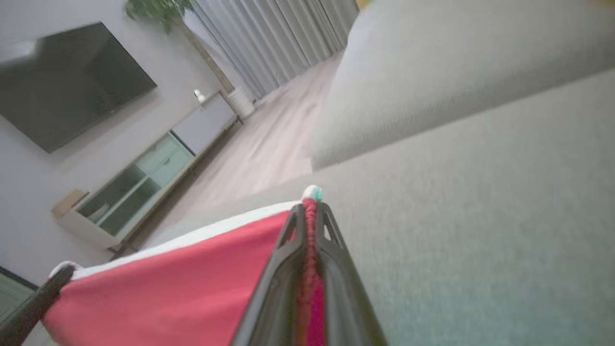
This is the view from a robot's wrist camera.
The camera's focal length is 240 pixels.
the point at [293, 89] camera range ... 114.5 in
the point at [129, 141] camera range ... 84.6 in
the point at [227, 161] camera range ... 85.6 in
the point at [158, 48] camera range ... 102.7 in
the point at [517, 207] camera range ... 5.7 in
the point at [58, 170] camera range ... 66.5 in
